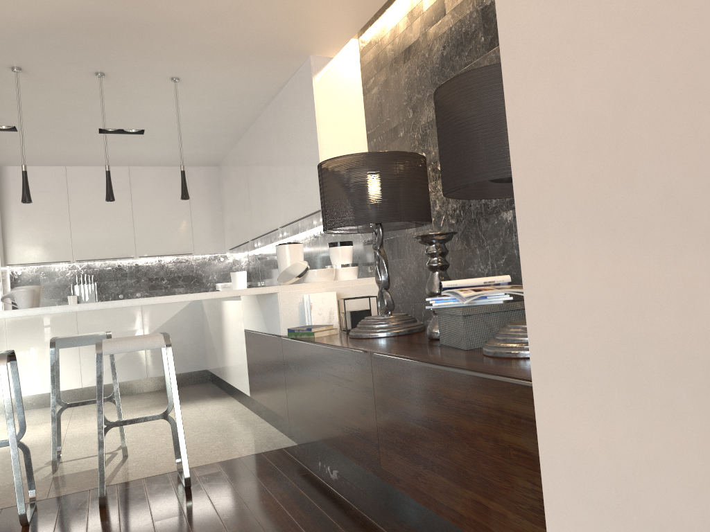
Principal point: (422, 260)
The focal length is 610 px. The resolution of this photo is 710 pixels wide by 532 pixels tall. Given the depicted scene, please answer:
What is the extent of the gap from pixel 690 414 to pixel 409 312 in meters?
2.95

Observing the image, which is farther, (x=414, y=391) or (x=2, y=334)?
(x=2, y=334)

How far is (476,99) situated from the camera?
1.93m

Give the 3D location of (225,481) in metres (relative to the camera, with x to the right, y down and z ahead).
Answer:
(-1.03, 1.16, 3.20)

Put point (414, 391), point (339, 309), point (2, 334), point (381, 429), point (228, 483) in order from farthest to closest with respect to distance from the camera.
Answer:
point (2, 334) → point (339, 309) → point (228, 483) → point (381, 429) → point (414, 391)

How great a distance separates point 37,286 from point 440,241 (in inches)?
98.1

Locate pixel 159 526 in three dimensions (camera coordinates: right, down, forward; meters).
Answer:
(-1.15, 1.16, 2.66)

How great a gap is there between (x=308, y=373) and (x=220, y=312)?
8.90 feet

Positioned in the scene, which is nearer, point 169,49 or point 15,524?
point 15,524

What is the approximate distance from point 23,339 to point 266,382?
3.37 m

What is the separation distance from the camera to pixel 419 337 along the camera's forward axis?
295cm

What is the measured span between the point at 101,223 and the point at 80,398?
1.87m

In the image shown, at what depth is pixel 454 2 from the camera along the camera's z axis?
3084 mm

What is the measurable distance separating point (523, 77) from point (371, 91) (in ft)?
10.1

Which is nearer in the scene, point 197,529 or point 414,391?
point 414,391

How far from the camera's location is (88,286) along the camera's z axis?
21.9 feet

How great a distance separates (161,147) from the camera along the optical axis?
6.10 meters

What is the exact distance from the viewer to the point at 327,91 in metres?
4.07

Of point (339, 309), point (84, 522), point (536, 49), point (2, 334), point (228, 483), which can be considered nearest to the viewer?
point (536, 49)

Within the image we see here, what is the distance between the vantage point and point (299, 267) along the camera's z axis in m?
4.04

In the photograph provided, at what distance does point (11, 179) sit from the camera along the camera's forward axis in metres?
6.31

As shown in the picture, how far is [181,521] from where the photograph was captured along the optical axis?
8.83 feet

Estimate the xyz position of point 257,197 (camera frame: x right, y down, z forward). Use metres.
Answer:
(-1.52, -0.58, 5.62)
